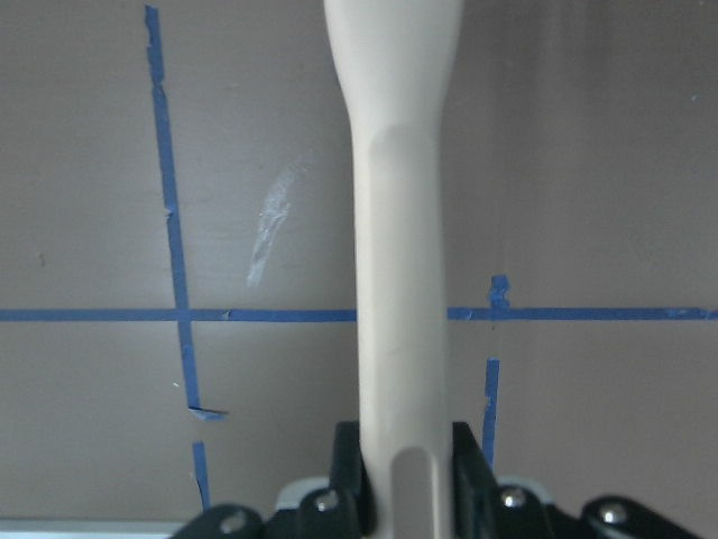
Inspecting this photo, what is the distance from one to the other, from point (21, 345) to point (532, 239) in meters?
0.401

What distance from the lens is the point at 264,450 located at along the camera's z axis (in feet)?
1.415

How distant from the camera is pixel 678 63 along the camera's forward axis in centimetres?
34.9

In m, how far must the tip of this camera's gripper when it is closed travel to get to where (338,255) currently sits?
0.239

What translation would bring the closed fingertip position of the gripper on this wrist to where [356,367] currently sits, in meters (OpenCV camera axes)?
(-0.017, 0.018, 0.251)

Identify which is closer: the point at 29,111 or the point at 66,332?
the point at 29,111

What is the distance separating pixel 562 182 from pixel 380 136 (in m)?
0.270

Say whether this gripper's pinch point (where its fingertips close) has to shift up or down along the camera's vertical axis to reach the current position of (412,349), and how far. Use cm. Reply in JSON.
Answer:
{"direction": "up", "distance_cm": 3.7}

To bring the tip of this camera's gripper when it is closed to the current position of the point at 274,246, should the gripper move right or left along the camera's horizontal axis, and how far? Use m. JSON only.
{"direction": "left", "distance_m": 0.077}

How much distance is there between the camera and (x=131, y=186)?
37.5 cm

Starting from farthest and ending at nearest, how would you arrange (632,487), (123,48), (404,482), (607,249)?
(632,487), (607,249), (123,48), (404,482)

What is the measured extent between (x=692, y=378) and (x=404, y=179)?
386 mm

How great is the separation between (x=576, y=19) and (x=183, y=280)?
0.329 m

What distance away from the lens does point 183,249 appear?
1.269ft

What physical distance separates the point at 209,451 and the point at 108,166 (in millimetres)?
239

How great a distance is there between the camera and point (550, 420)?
42.2 cm

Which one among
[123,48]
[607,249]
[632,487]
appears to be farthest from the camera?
[632,487]

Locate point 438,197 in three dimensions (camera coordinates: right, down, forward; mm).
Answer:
(21, -21, 143)

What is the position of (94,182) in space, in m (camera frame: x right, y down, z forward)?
(-0.192, -0.064, 0.374)

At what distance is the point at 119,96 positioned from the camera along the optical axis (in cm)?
35.8

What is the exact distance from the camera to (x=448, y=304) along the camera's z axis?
396 mm

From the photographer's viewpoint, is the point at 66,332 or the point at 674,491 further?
the point at 674,491

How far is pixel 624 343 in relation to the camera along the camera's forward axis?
1.323 feet

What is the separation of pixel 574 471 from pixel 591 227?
0.678ft

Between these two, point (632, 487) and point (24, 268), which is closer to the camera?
point (24, 268)

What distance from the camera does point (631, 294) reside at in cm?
39.3

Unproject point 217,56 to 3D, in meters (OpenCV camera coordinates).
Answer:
(-0.098, -0.145, 0.351)
